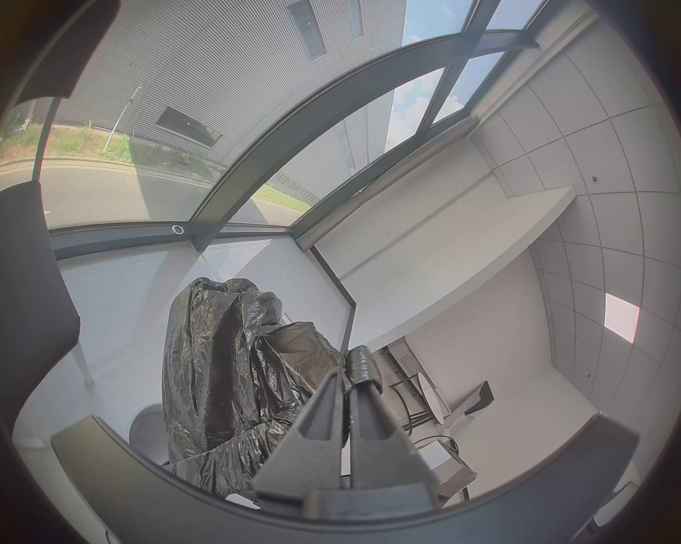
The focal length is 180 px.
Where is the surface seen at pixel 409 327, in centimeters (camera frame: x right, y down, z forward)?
(57.4, 45.7, 143.4)

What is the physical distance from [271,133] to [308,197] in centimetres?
114.9

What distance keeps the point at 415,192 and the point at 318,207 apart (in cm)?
131.9

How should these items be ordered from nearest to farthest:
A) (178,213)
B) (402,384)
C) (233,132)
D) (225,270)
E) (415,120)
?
(233,132)
(178,213)
(225,270)
(415,120)
(402,384)

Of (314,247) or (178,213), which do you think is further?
(314,247)

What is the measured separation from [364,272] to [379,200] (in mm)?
1041

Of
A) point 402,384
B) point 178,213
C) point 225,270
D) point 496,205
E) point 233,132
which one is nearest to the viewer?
point 233,132

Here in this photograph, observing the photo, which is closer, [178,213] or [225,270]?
[178,213]

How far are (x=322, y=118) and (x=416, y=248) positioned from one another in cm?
211.5

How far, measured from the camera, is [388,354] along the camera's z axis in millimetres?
2716

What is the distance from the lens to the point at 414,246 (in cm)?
242.0

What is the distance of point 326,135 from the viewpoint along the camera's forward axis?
1027 mm

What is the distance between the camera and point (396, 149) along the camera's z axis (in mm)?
1895

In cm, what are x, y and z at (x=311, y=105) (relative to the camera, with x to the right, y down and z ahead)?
(-13.2, -76.7, 65.3)

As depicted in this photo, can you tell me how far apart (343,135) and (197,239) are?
1.205 metres

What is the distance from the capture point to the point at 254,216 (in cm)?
144.6

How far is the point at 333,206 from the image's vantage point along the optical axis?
2214 mm

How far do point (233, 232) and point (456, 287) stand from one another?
5.845ft

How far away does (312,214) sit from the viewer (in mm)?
2288

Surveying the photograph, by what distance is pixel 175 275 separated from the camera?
707 mm

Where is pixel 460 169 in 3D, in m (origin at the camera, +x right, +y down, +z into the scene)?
(1.669, -1.444, 2.061)

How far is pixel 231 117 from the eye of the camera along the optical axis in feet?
1.685
